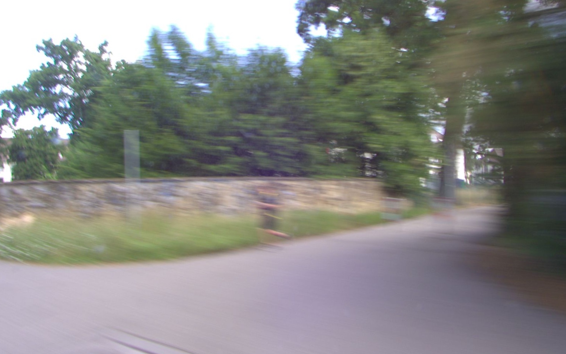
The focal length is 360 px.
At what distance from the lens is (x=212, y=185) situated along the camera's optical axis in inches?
534

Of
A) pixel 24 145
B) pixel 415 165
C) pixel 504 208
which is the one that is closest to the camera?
pixel 504 208

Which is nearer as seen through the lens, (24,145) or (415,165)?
(415,165)

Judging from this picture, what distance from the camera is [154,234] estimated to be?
8.92m

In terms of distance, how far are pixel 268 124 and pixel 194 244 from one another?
791 cm

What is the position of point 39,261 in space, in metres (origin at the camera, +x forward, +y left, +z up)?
(7.81, 5.27, -1.75)

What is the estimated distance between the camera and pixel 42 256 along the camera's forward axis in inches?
314

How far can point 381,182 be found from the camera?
17.1m

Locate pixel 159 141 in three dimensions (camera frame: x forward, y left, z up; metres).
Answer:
(14.08, 4.77, 1.31)

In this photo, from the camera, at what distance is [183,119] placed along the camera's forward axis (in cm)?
1373

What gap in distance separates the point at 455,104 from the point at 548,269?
351 cm

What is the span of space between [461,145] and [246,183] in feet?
27.4

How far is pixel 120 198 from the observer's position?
12.9m

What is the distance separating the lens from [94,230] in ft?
28.4

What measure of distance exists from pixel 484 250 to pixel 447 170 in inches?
791

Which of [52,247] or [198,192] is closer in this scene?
[52,247]

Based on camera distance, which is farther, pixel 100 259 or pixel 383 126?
pixel 383 126

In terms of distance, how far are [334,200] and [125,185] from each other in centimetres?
824

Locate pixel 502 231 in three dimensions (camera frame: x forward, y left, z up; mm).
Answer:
(8957, -5420, -1300)

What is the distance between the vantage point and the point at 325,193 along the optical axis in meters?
15.3

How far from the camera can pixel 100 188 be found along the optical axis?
42.4 feet

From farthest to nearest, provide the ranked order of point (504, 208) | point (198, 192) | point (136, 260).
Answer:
point (198, 192), point (504, 208), point (136, 260)

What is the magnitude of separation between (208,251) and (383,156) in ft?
36.3
